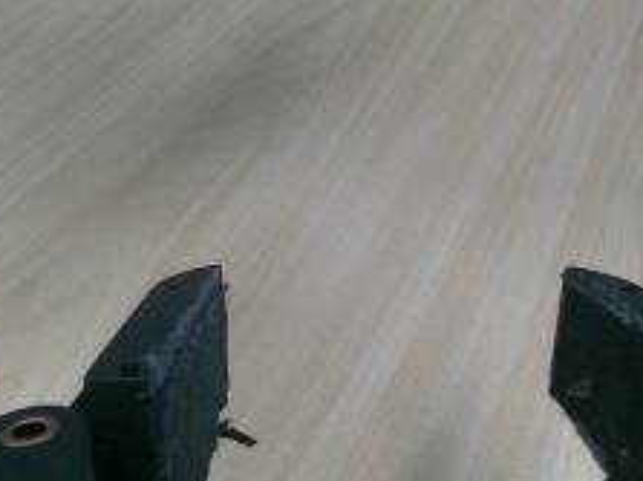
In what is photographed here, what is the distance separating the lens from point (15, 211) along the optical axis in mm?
235

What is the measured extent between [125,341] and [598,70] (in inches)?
10.47

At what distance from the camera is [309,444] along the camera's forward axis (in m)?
0.171

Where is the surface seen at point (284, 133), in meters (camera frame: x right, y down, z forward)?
(-0.015, -0.043, 0.259)

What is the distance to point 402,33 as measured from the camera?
0.306m

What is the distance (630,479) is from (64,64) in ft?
0.963

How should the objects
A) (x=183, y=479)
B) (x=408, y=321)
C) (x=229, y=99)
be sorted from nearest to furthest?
(x=183, y=479) < (x=408, y=321) < (x=229, y=99)

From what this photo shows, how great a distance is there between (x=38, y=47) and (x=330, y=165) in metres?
0.166

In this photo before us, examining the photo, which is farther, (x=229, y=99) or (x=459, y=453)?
(x=229, y=99)

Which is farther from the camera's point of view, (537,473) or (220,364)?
(537,473)

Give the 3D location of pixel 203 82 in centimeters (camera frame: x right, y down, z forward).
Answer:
(-5.2, -7.0, 28.4)

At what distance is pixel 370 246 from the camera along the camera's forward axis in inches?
8.55

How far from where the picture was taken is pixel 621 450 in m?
0.083

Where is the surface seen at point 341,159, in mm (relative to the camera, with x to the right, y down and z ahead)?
(8, -31, 248)

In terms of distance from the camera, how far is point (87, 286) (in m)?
0.211

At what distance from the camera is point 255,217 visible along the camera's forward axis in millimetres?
228

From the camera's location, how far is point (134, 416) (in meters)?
0.070

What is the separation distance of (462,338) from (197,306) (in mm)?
121

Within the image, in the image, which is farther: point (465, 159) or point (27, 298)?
point (465, 159)

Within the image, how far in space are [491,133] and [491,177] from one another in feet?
0.085

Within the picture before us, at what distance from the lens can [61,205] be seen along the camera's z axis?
23.7 centimetres

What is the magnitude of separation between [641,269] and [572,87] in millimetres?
101

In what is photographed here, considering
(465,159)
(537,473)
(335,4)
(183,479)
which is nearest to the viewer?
(183,479)
